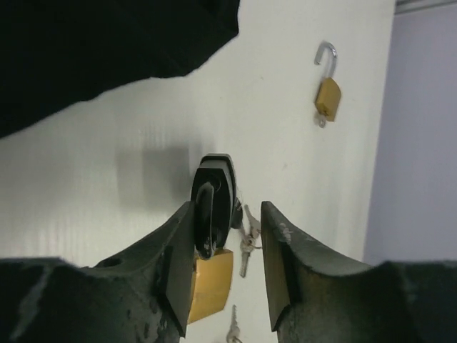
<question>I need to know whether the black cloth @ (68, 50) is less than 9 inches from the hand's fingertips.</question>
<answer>yep</answer>
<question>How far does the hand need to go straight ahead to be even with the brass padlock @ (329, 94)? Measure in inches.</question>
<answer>8.7 inches</answer>
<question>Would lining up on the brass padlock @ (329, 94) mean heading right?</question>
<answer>yep</answer>
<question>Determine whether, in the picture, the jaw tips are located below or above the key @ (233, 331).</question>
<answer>above</answer>
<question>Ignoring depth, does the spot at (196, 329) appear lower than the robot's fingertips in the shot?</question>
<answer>yep</answer>
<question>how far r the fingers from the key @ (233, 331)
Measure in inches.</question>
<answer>8.3 inches</answer>
